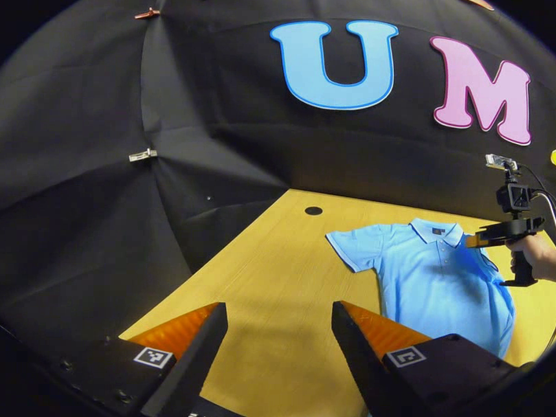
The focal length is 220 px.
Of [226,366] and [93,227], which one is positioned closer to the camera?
[226,366]

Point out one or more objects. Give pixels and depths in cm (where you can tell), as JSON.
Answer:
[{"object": "cable", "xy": [555, 216]}, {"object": "wooden table", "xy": [267, 285], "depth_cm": 38.6}, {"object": "light blue polo shirt", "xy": [438, 278], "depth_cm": 34.8}]

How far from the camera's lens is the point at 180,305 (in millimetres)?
334

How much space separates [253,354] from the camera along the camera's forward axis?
0.833 feet

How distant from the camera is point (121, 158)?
53.1 cm

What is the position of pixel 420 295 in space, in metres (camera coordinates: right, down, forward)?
(0.268, 0.185, 0.320)

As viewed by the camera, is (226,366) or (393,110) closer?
(226,366)

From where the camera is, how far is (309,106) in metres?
0.538

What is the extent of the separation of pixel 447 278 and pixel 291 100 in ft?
2.083

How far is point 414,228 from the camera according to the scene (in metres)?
0.513

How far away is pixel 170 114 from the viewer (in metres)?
0.604

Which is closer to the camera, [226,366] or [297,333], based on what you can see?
[226,366]

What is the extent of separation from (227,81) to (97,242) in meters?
0.689

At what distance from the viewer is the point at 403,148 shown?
0.522 meters

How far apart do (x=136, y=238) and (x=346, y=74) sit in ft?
2.725

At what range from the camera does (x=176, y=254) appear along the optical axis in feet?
2.464

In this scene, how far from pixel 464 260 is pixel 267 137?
677 millimetres

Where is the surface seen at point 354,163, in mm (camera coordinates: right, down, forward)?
(229, -151, 615)
